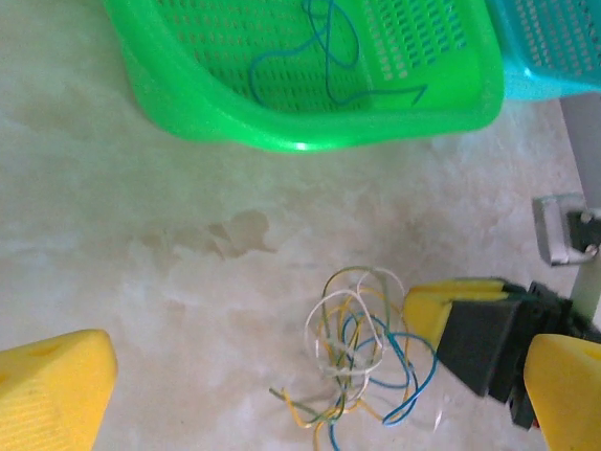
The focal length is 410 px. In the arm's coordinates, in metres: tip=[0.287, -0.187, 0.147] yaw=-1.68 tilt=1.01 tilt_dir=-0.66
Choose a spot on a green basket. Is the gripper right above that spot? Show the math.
Green basket: pixel (287, 48)
Going straight down, the gripper lands at: (134, 351)
Offset right in the image ≈ 0.071 m
Offset up in the image ≈ 0.204 m
Image right, in the arm's axes = (cos(yaw), sin(yaw)) = (cos(-1.68), sin(-1.68)) = (-0.109, -0.994)
Image up, in the arm's axes = (-sin(yaw), cos(yaw)) = (0.994, -0.109)
Move = offset right × image right + offset up × image up = 0.071 × (-0.109, -0.994) + 0.204 × (0.994, -0.109) = (0.195, -0.093) m
New position = tip + move = (0.287, -0.187) + (0.195, -0.093) = (0.482, -0.280) m
Distance to move = √(0.195² + (-0.093)²) = 0.216 m
Lined up (within 0.02 m)? 0.216 ≥ 0.02, so no
